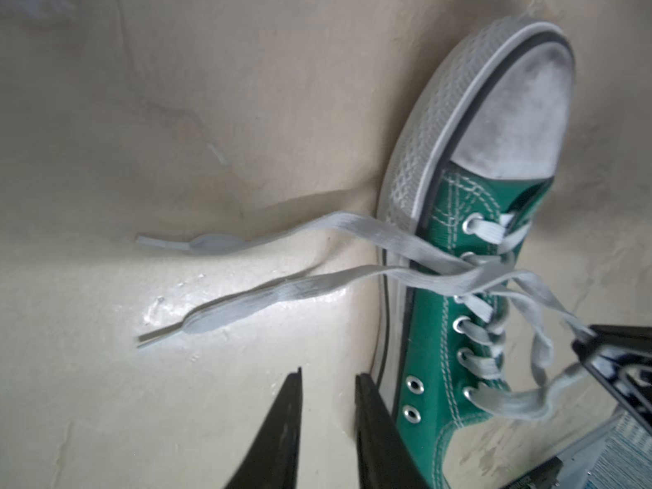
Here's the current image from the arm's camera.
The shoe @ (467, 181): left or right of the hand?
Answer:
Right
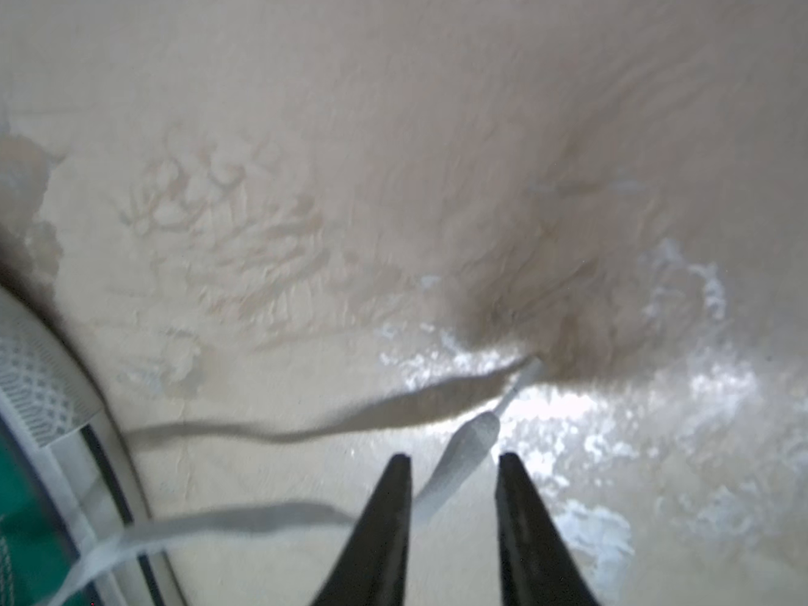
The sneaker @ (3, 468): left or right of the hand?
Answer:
Left
